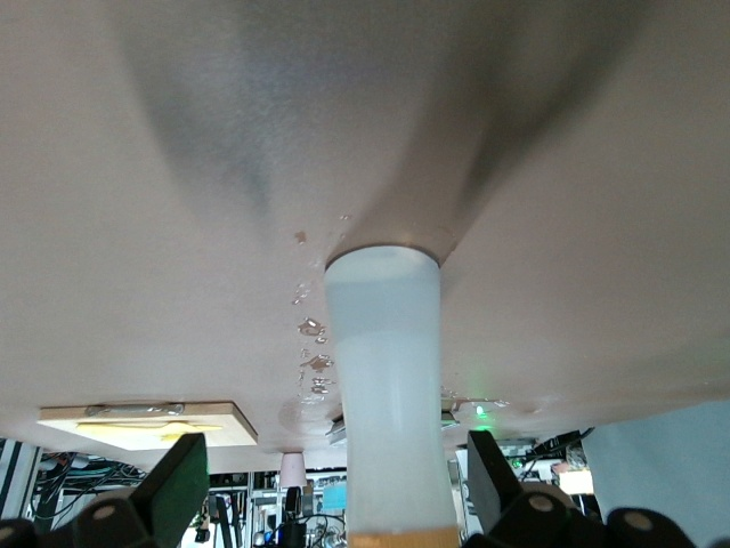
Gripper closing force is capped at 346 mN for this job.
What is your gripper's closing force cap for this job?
346 mN

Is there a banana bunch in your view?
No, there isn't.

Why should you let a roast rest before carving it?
Resting helps the meat hold on to its juices when it is cut.

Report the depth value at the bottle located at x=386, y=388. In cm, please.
21.6 centimetres.

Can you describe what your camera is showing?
A tall, cloudy white cylinder with a tan-orange end touches a pale surface dotted with clear droplets, with dark gripper parts at the lower edge and cluttered equipment and cables behind.

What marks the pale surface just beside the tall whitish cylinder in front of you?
Clear wet droplets

